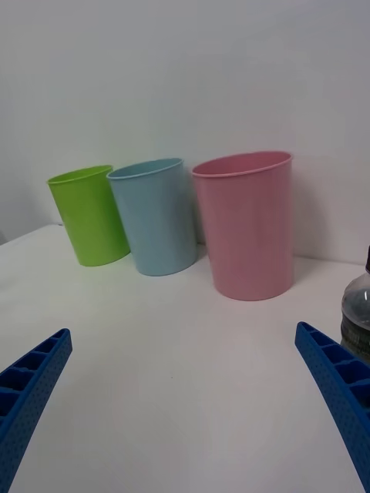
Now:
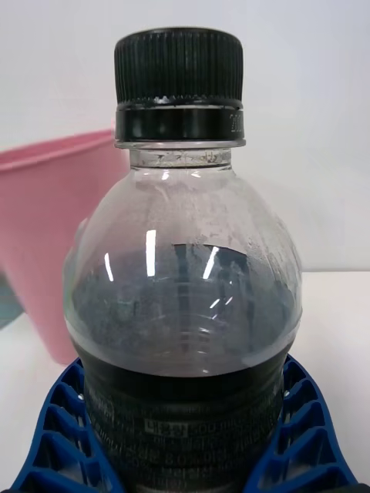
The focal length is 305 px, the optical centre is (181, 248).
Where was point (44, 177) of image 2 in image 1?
[249, 177]
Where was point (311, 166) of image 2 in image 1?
out of view
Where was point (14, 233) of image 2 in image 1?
[223, 206]
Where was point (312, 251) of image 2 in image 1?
out of view
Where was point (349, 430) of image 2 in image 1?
out of view
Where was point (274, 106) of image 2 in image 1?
out of view
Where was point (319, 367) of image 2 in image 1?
out of view
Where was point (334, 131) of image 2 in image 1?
out of view
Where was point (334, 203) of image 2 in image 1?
out of view
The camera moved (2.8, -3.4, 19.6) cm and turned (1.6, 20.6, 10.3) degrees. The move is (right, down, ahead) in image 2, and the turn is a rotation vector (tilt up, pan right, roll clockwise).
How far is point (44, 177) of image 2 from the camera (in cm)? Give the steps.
Same point in image 1: (249, 177)
Lens distortion: small
With the camera's turn undone = (249, 177) rotated by (-1.6, -20.6, -10.3) degrees = (126, 185)
Disparity in x = 126 - 44 = 82 px
Pixels from centre = 126 - 181 = -55 px
Depth = (focal length · move right - pixels from centre · move ahead) / disparity = (305 · 2.8 - (-55) · 19.6) / 82 = (854 - (-1078)) / 82 = 1932 / 82 = 23.6 cm
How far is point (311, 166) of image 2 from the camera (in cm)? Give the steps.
Same point in image 1: out of view, so can't triangulate
Depth ≈ 35.1 cm
